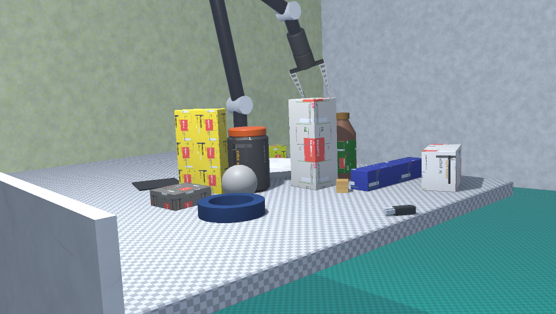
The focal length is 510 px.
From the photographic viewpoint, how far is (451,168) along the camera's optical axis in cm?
95.4

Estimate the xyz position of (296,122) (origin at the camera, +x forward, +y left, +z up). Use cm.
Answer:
(103.8, -3.6, 7.1)

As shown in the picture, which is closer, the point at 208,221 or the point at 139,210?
the point at 208,221

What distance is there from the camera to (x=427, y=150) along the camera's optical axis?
978mm

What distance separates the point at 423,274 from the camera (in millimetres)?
2419

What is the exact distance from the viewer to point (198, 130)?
99.7 centimetres

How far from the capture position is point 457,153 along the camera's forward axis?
98.3 centimetres

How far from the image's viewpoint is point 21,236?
62.7 centimetres

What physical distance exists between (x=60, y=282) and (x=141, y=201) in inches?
17.79

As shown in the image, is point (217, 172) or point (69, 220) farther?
point (217, 172)

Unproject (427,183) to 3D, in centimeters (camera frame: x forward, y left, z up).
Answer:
(97.6, -28.4, -5.1)

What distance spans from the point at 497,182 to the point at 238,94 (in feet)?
2.59

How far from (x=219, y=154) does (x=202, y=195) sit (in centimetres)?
9.6

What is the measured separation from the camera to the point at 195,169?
1.01m

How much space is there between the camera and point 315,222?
0.79 metres

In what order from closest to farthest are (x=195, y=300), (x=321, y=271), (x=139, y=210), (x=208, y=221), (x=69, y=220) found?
(x=69, y=220) → (x=195, y=300) → (x=208, y=221) → (x=139, y=210) → (x=321, y=271)

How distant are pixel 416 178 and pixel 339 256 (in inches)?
18.70
